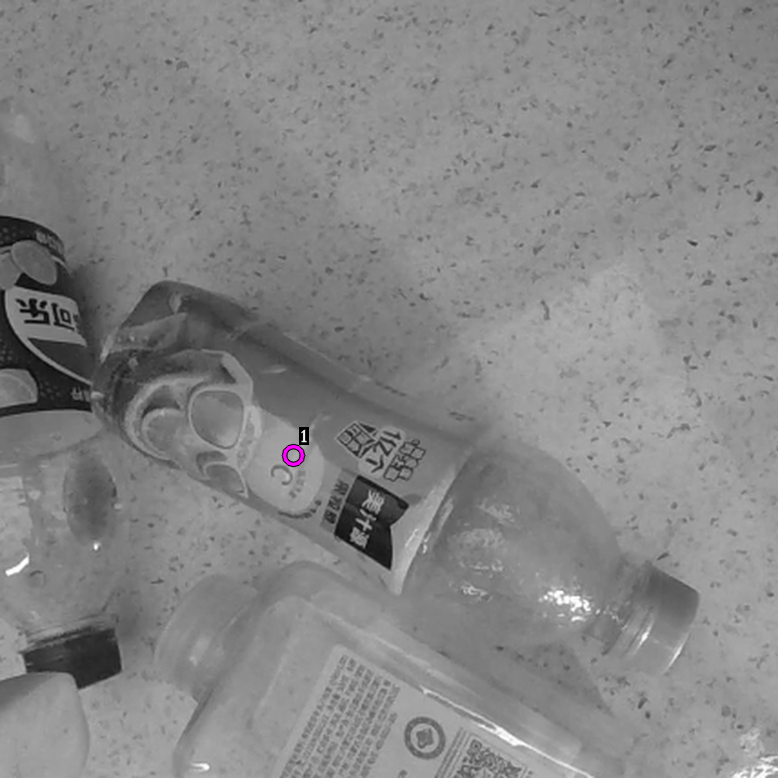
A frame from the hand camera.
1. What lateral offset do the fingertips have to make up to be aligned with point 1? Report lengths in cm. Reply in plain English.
4.1 centimeters left.
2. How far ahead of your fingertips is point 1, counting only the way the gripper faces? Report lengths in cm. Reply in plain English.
That'd be 12.4 centimeters.
